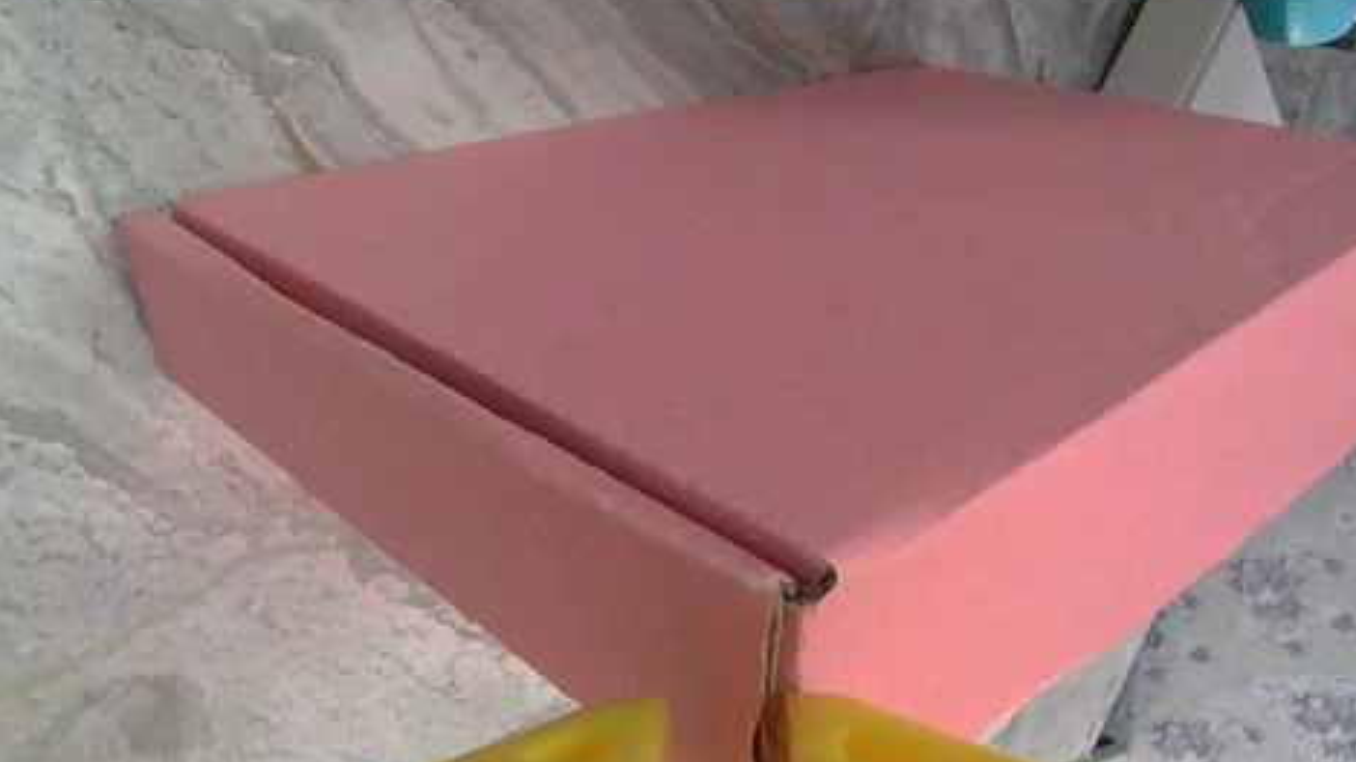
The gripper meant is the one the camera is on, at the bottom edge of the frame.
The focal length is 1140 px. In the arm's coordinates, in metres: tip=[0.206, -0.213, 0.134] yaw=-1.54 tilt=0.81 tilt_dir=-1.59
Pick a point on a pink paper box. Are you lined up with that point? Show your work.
Pink paper box: at (870, 386)
Where the gripper would land if it went straight down: (505, 596)
Error right in the picture ≈ 0.038 m
Error up in the picture ≈ 0.013 m
Picture right, in the arm's axes = (cos(yaw), sin(yaw)) = (cos(-1.54), sin(-1.54)) = (0.031, -1.000)
Picture up, in the arm's axes = (-sin(yaw), cos(yaw)) = (1.000, 0.031)
Move = error right × picture right + error up × picture up = 0.038 × (0.031, -1.000) + 0.013 × (1.000, 0.031) = (0.014, -0.038) m
Target = tip + move = (0.206, -0.213) + (0.014, -0.038) = (0.220, -0.251) m
Distance to move = √(0.014² + (-0.038)²) = 0.040 m
Lined up (within 0.02 m)? 0.040 ≥ 0.02, so no
